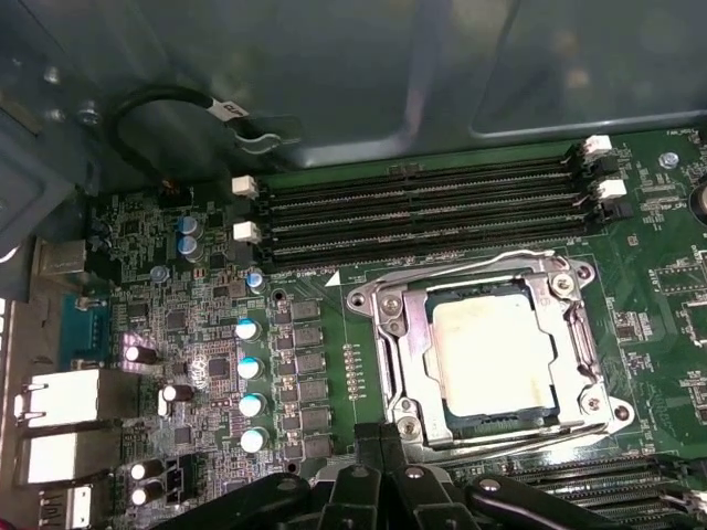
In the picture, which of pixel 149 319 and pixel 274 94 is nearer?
pixel 274 94

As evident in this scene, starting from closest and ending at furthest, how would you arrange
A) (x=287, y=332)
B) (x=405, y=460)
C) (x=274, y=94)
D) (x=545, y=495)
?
1. (x=545, y=495)
2. (x=405, y=460)
3. (x=274, y=94)
4. (x=287, y=332)

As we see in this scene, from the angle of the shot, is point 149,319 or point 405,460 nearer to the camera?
point 405,460

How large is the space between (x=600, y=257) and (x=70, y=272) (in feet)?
0.69

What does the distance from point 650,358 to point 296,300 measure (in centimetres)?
14.2

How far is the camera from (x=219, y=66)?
5.49 inches

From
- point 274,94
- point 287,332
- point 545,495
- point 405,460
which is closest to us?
point 545,495

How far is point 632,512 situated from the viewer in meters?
0.15

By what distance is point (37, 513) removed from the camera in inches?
5.66

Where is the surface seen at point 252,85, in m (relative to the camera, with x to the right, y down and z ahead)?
(-0.034, -0.063, 0.150)

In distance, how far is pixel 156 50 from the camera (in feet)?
0.42

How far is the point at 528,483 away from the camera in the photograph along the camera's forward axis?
157mm

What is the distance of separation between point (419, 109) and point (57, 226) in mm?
148

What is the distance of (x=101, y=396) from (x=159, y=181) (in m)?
0.09

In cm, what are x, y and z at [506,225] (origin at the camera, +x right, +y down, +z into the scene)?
(6.6, -1.9, 18.6)

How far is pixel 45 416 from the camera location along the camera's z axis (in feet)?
0.46

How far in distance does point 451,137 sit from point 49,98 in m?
0.15

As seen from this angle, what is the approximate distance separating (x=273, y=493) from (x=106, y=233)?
14.2 centimetres

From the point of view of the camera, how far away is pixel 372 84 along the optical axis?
0.15 metres

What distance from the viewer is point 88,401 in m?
0.14

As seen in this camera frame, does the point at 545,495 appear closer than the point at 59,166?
Yes

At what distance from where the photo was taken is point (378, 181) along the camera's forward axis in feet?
0.63

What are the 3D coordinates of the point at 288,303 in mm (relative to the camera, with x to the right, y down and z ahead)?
(-25, 14, 180)
